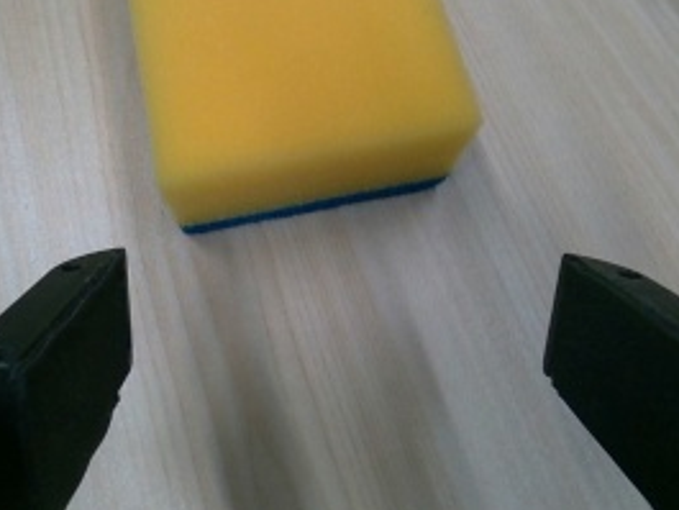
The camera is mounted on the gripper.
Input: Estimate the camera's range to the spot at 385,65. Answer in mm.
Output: 121 mm.
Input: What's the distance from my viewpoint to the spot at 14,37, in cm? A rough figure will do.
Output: 15 cm.
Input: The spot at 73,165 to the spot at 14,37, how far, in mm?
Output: 45 mm.
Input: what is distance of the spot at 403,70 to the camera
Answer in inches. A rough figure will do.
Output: 5 in.
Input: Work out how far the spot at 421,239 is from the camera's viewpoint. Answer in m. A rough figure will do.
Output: 0.15 m.
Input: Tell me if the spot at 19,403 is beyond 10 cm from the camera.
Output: No.
